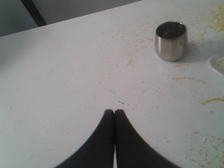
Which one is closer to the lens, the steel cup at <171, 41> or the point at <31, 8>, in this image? the steel cup at <171, 41>
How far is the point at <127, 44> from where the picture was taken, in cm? 51.4cm
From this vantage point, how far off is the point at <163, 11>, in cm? 58.0cm
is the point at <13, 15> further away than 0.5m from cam yes
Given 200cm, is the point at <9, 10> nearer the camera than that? yes
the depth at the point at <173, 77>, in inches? 15.7in
